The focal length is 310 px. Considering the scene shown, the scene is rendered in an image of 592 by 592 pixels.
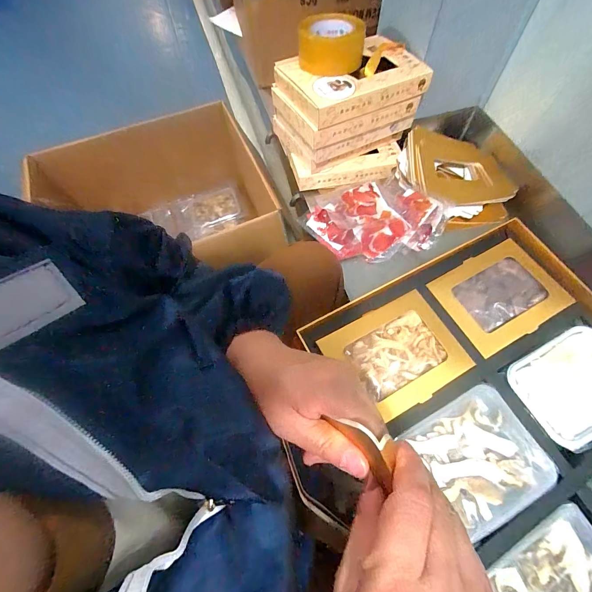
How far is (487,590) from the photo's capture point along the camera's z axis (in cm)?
15.5

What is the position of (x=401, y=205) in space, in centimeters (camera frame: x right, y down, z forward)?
(22.5, -19.4, 65.1)

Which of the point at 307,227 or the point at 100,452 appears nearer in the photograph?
the point at 100,452

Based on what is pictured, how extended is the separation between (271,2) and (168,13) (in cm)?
142.9

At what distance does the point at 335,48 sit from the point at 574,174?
57.1cm

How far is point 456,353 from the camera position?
42.2cm

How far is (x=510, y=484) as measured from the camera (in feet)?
1.16

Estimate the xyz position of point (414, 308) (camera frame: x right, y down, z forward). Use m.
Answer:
(0.174, 0.018, 0.449)

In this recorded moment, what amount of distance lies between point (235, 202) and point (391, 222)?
61.6 centimetres

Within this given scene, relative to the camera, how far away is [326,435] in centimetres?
21.1

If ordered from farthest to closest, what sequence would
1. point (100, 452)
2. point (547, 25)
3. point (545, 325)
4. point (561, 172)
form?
point (561, 172) → point (547, 25) → point (545, 325) → point (100, 452)

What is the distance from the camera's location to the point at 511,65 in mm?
645

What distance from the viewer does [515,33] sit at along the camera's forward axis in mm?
603

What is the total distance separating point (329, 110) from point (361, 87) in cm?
7.7

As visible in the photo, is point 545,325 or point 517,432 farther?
point 545,325

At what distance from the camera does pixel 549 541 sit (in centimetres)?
33.8

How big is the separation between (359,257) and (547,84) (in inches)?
21.23

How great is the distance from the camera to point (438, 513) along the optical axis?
16.7 centimetres

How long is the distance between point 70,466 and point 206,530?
78 mm

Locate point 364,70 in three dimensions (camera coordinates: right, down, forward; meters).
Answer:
(0.129, -0.424, 0.573)

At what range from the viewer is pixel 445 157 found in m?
0.72

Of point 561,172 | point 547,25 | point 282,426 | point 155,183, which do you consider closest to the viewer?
point 282,426

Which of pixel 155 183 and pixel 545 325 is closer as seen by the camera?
pixel 545 325
